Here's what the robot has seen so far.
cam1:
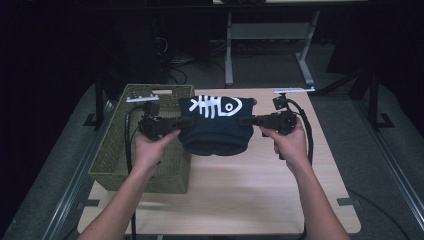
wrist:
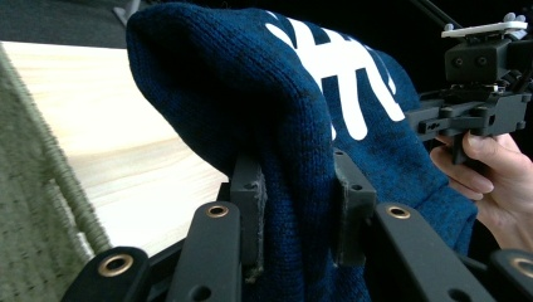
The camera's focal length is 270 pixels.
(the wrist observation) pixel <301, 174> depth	8.4 cm
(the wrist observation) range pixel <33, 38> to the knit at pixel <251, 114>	171.0 cm
